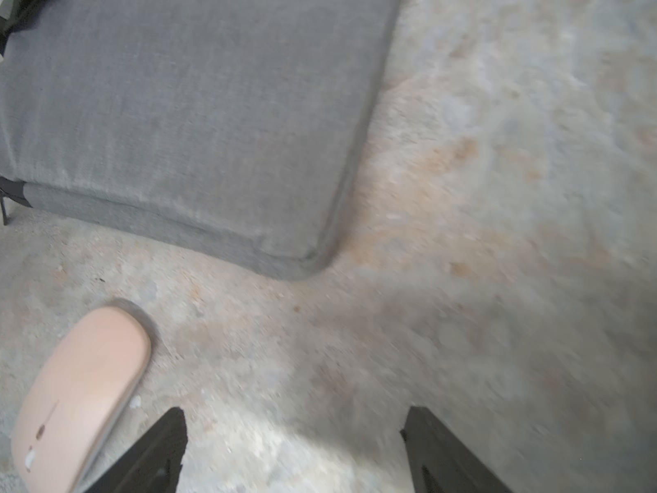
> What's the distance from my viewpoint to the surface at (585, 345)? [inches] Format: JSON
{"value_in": 5.5}
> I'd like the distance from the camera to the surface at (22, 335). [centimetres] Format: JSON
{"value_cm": 18.1}
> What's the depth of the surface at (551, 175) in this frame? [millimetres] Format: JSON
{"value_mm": 157}
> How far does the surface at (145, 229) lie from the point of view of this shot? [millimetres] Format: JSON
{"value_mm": 163}
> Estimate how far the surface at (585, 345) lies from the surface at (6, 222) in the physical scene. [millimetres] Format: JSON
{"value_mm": 397}
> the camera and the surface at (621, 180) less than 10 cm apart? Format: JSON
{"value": false}
